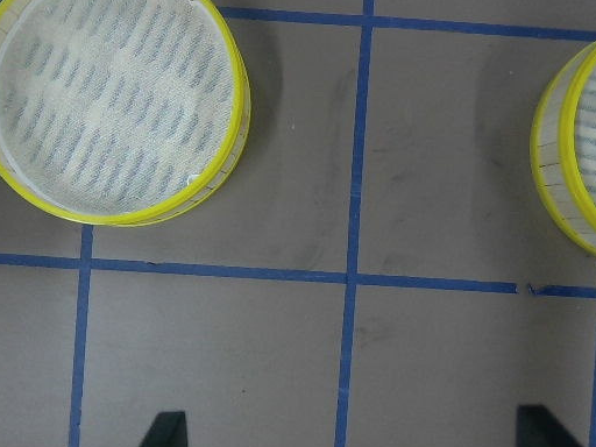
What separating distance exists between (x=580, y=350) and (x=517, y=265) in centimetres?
10.0

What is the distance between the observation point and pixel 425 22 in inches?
19.37

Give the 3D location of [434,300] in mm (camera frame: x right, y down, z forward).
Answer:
(127, 72, 497)

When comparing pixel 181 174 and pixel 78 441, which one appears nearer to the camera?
pixel 181 174

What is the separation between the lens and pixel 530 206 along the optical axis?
0.50 metres

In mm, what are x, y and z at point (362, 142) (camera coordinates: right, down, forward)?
(60, -75, 495)

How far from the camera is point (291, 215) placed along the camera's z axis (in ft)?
1.63

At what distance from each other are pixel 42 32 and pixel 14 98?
59mm

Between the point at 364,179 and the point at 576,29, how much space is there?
245mm

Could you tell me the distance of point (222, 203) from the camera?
19.50 inches

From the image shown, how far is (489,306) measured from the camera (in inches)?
19.58

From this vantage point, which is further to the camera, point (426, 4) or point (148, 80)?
point (426, 4)

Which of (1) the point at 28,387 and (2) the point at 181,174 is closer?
(2) the point at 181,174

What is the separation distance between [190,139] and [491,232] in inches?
11.26

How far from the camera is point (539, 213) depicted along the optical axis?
498 mm

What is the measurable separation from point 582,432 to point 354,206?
30.1cm

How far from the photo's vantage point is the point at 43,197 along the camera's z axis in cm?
43.7

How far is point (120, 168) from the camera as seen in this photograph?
460 mm

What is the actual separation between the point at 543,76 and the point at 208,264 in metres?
0.36

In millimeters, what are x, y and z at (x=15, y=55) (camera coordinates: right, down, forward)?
(-231, -138, 443)

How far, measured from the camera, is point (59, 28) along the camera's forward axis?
0.45 metres
